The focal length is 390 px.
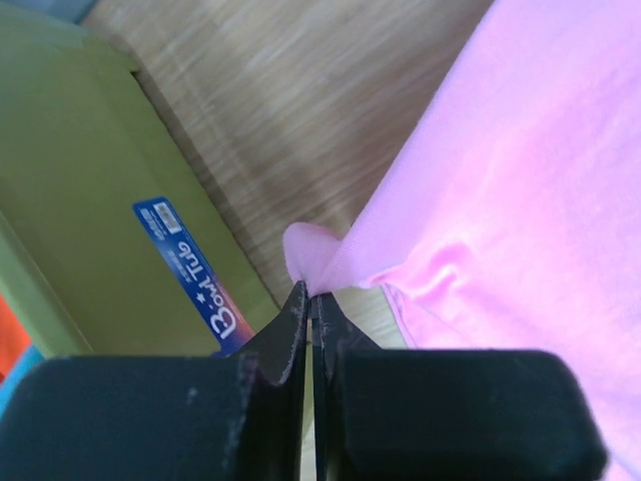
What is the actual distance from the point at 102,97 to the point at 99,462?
9.80 inches

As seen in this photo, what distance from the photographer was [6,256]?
13.6 centimetres

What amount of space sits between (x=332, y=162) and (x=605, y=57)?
158mm

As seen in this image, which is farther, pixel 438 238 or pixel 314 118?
pixel 314 118

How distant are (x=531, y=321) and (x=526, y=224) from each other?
59 millimetres

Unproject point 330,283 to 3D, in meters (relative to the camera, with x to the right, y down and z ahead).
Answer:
(0.003, 0.015, 0.150)

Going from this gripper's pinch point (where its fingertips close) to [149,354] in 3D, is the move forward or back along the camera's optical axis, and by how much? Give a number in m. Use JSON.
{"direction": "forward", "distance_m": 0.020}

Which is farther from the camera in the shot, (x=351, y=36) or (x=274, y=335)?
(x=351, y=36)

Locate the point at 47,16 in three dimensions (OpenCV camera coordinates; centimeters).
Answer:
(-16.4, -13.6, 23.3)

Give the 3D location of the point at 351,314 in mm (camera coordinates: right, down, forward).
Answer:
(22, 52, 287)

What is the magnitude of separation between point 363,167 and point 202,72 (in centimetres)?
13.2

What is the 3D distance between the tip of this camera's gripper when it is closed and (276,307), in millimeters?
132

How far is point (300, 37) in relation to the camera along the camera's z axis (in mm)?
247

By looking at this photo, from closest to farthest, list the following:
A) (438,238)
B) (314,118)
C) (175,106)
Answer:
(438,238) < (314,118) < (175,106)

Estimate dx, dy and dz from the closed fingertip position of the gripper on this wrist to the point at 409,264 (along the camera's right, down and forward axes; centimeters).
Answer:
(5.7, -0.5, 9.0)

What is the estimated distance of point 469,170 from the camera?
8.75 inches

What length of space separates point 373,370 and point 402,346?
0.262 metres

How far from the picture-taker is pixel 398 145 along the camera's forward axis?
24.7 cm

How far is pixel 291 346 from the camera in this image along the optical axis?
87mm

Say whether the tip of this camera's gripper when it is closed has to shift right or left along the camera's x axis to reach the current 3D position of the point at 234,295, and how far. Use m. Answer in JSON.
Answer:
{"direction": "left", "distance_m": 0.050}

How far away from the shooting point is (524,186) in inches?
8.77

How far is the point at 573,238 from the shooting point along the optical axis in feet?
0.732

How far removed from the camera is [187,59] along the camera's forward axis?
27.5 cm

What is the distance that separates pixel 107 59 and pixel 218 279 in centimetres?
16.2

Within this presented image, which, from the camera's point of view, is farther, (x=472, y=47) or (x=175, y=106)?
(x=175, y=106)

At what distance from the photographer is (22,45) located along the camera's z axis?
0.194 meters

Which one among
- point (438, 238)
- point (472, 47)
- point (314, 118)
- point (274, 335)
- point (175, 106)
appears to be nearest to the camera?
point (274, 335)
